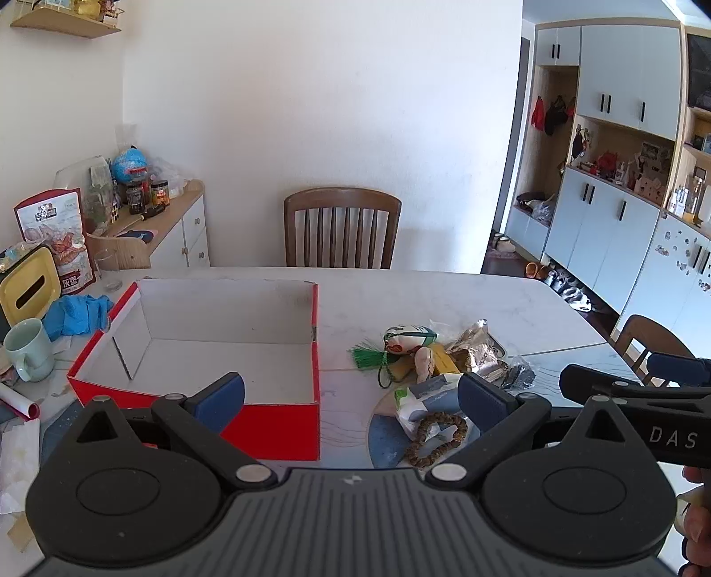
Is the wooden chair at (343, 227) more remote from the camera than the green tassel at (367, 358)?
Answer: Yep
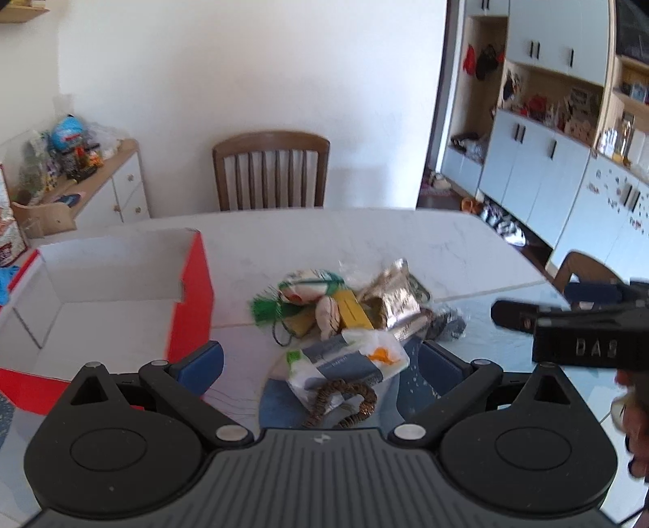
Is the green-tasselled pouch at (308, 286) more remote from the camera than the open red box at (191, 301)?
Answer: Yep
